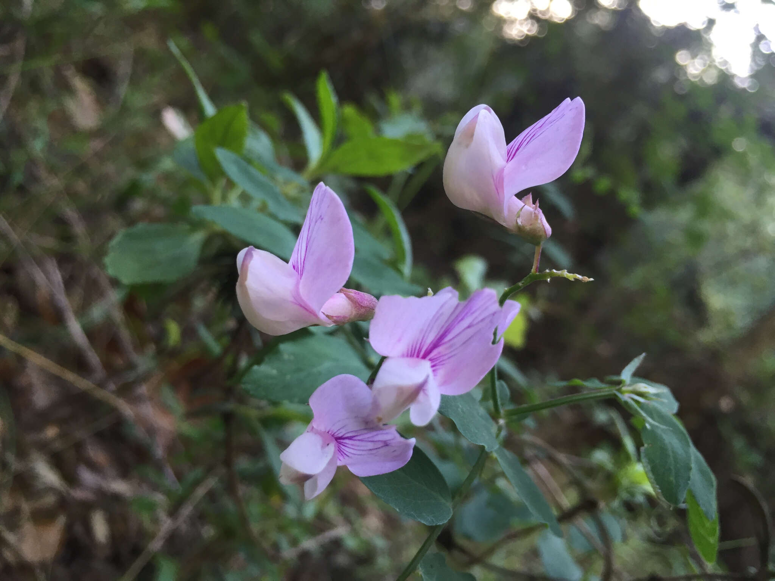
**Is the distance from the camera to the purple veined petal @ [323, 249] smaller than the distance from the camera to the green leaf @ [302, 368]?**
yes

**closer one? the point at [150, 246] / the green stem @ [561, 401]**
green stem @ [561, 401]

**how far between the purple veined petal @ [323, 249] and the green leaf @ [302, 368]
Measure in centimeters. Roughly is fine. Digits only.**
3

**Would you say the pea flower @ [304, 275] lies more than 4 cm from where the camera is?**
yes

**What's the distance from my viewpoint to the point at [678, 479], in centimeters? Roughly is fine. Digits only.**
9

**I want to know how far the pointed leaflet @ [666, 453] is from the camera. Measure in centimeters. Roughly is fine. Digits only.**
9

